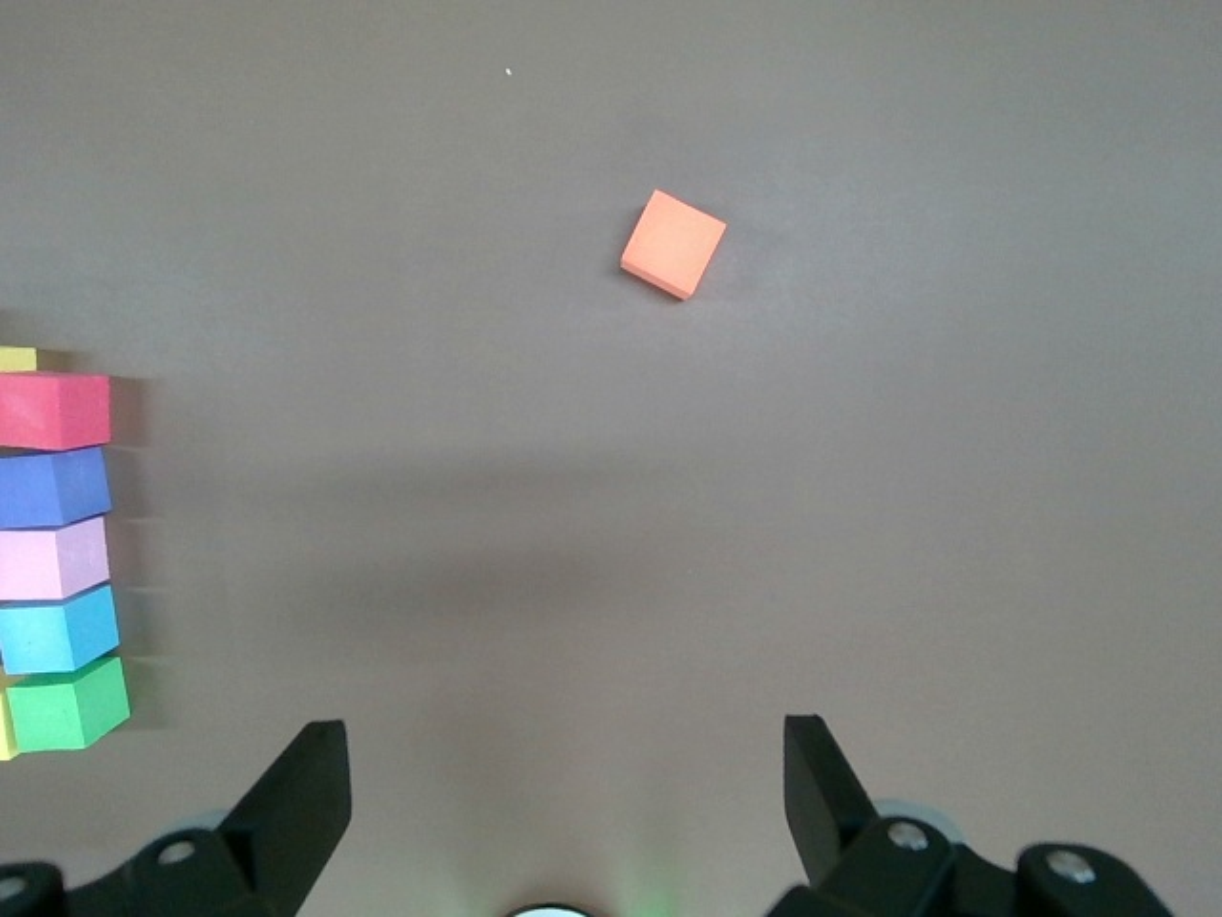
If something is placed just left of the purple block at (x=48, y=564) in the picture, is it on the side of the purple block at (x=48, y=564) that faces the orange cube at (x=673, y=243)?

no

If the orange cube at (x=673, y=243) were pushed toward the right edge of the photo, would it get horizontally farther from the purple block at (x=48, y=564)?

yes

